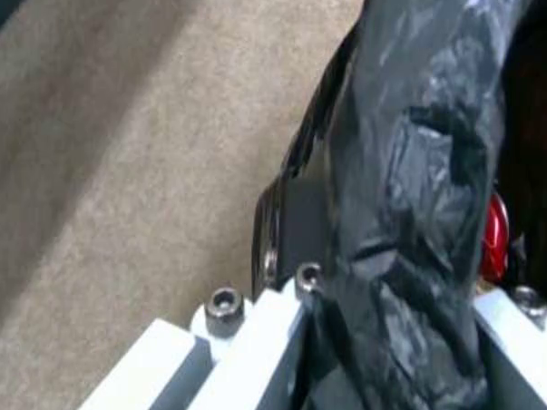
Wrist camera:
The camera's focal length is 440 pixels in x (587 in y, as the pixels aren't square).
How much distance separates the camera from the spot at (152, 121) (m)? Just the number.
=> 0.507
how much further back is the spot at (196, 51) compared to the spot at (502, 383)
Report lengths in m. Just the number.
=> 0.464
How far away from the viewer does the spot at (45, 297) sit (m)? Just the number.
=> 0.441
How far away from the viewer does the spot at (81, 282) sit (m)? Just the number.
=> 0.451
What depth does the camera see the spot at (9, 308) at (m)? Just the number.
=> 0.431
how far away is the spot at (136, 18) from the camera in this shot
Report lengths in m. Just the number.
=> 0.534
